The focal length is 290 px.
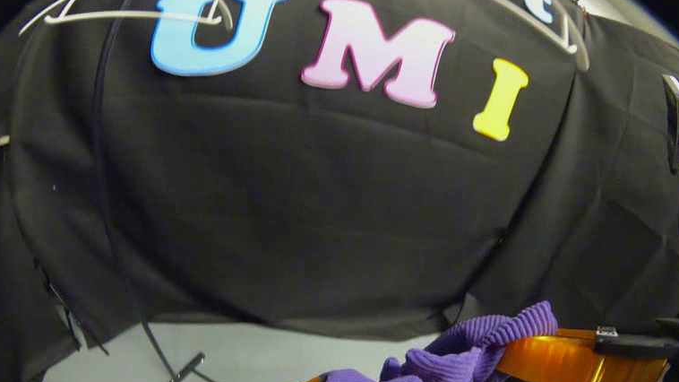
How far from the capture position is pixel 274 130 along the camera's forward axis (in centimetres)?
65.3

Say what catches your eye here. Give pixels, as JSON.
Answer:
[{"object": "purple garment", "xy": [450, 368]}]

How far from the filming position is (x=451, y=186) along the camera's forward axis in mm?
761

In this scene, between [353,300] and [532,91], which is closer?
[532,91]

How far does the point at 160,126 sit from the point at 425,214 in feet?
2.455

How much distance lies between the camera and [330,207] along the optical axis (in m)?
0.752

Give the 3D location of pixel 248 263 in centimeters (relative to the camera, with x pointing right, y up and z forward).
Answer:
(-27.7, -24.1, 80.9)

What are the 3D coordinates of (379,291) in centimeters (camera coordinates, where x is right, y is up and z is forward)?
(13.4, -37.2, 87.9)

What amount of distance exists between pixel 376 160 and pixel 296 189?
0.710 feet

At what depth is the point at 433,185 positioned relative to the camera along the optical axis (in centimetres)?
74.8

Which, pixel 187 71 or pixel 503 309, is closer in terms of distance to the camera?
pixel 187 71

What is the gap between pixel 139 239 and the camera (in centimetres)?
70.8

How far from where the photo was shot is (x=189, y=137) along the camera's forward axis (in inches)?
24.35

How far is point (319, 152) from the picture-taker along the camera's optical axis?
2.252 ft

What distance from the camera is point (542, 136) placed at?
0.750 m

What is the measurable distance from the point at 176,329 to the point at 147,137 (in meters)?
0.747

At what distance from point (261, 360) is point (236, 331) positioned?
0.530 ft
